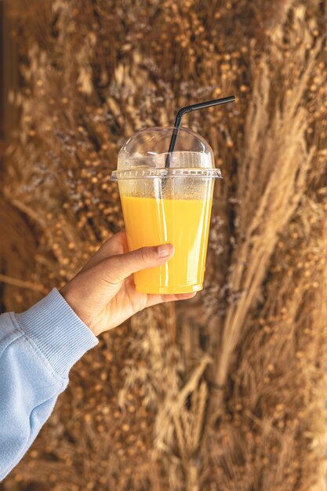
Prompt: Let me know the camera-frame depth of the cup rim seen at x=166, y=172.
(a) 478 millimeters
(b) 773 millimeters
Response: (b) 773 millimeters

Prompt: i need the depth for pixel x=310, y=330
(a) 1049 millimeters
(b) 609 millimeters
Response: (a) 1049 millimeters

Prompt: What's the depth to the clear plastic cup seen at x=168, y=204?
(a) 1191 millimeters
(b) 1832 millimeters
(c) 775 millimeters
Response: (c) 775 millimeters

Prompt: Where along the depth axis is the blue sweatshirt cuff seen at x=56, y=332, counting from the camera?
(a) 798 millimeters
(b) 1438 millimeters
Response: (a) 798 millimeters

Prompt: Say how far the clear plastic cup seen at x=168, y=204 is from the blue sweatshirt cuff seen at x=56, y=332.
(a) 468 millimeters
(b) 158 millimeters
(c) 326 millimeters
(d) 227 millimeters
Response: (b) 158 millimeters

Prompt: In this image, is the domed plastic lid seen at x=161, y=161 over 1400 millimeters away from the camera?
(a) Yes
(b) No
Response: (b) No

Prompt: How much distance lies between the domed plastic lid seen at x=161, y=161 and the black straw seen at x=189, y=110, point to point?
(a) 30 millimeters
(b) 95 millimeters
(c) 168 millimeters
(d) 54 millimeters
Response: (d) 54 millimeters

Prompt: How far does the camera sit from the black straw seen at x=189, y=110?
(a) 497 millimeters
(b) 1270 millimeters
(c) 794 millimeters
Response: (c) 794 millimeters

